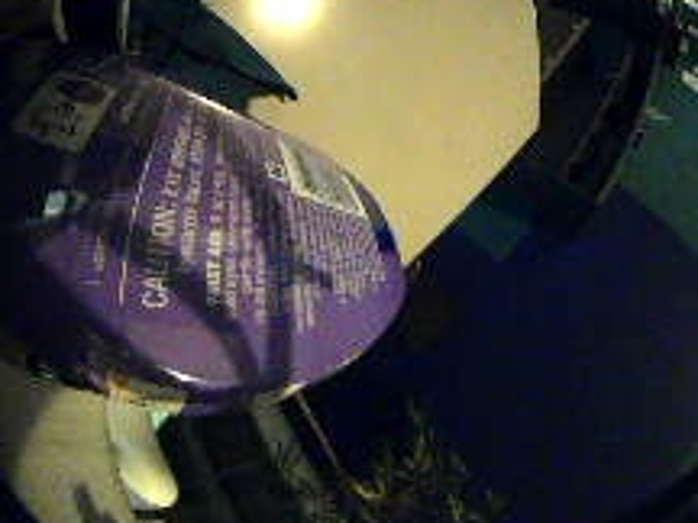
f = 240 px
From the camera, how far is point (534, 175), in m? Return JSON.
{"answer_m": 0.907}
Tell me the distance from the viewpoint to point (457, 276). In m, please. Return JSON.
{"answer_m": 1.609}
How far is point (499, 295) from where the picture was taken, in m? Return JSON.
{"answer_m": 1.366}
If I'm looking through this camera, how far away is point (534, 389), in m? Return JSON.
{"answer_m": 1.108}
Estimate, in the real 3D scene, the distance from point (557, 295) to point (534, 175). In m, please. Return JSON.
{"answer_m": 0.709}
